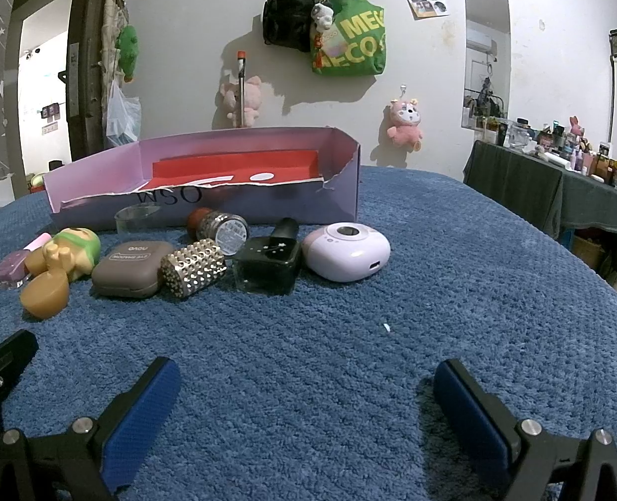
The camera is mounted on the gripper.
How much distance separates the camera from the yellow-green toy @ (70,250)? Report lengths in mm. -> ~157 millimeters.
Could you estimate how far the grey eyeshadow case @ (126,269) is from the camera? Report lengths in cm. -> ~14.9 centimeters.
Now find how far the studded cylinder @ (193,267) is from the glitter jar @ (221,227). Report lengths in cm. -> ~4.4 centimeters.
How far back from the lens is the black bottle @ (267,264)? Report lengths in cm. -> ~15.6 centimeters.
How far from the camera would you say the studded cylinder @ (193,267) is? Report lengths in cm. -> ~15.3 centimeters.
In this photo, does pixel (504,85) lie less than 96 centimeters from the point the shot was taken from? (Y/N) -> N.
